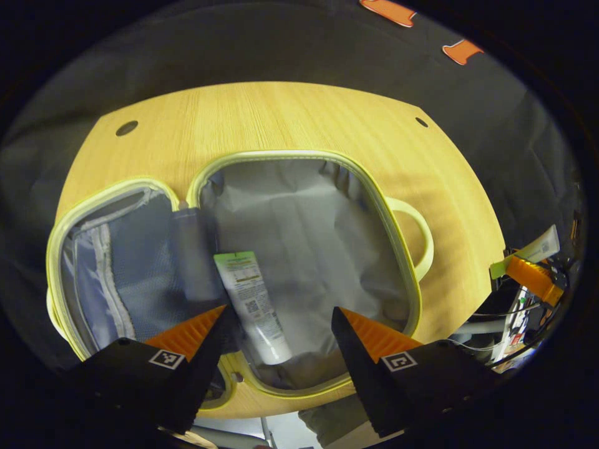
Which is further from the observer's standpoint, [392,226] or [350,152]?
[350,152]

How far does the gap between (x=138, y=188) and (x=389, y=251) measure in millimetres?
290

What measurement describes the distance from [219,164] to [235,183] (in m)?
0.036

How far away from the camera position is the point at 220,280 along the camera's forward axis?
0.507 feet

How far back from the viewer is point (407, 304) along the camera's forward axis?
0.579 feet

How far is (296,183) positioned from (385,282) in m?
0.175

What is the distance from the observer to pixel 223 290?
5.98 inches

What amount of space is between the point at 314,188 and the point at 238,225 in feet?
0.363

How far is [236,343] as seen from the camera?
0.139 metres

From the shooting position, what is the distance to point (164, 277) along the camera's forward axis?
157 millimetres

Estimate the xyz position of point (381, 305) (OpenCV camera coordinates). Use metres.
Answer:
(0.099, 0.108, 0.205)

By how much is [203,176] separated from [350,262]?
0.662 ft

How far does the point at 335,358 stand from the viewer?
178 millimetres

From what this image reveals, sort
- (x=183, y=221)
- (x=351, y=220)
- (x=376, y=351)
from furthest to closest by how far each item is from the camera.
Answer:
(x=351, y=220), (x=183, y=221), (x=376, y=351)

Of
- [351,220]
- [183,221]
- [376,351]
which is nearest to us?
[376,351]

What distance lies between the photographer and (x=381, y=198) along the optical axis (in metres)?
0.213

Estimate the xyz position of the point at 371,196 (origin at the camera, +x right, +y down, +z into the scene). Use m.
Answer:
(0.085, -0.038, 0.223)

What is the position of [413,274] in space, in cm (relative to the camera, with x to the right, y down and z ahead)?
(12.0, 5.7, 17.8)

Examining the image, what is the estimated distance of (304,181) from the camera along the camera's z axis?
250 millimetres

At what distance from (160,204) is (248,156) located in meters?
0.112

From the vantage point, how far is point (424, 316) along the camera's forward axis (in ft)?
0.778

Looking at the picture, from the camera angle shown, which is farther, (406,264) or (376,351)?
(406,264)

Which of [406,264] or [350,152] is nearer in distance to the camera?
[406,264]
